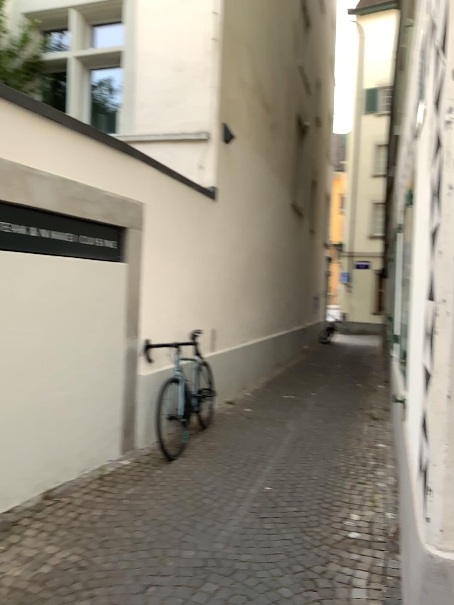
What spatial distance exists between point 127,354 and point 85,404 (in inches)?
24.9

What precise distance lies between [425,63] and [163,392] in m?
3.63

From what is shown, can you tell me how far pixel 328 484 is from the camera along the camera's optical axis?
379 cm

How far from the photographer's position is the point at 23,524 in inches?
115

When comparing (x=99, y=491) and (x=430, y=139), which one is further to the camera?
(x=99, y=491)

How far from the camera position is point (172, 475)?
386 cm

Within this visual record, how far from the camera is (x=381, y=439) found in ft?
15.9

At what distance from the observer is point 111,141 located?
3.90 metres

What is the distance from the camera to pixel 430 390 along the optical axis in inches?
66.3

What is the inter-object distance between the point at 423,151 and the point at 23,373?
2.59 meters

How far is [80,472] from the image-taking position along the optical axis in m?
3.73

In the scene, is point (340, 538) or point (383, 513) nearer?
point (340, 538)

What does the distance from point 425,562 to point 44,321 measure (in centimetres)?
260

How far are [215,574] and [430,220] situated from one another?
2011mm

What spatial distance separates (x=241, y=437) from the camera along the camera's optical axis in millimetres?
4934

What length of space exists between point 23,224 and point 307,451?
9.93 ft

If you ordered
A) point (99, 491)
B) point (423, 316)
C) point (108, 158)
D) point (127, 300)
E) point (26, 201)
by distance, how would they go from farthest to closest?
1. point (127, 300)
2. point (108, 158)
3. point (99, 491)
4. point (26, 201)
5. point (423, 316)

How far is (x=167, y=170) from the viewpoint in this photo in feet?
15.8

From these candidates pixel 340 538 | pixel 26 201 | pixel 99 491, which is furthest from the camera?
pixel 99 491

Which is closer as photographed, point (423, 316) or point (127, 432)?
point (423, 316)

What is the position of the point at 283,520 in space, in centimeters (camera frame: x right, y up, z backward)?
(35, -138, -321)

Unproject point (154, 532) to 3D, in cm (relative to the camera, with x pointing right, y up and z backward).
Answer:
(-43, -135, -298)

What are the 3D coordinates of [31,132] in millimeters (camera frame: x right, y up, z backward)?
(-1221, 1043, -3154)
